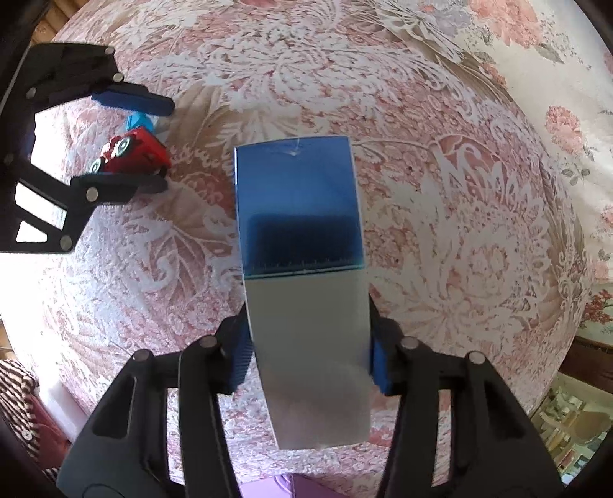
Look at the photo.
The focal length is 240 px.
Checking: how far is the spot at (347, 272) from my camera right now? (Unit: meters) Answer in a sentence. Seen from the camera, the spot at (347, 272) lies at a depth of 0.089 m.
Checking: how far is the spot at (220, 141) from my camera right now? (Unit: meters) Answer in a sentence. Seen from the camera, the spot at (220, 141) lies at a depth of 0.174 m.
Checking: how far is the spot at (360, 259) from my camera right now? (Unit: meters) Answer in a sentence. Seen from the camera, the spot at (360, 259) lies at a depth of 0.089 m.
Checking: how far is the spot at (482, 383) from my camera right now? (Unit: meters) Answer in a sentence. Seen from the camera, the spot at (482, 383) lies at a depth of 0.052 m.
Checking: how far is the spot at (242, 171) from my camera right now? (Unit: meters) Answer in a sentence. Seen from the camera, the spot at (242, 171) lies at a depth of 0.090 m.
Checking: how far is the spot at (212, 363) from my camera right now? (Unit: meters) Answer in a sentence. Seen from the camera, the spot at (212, 363) lies at a depth of 0.070 m.
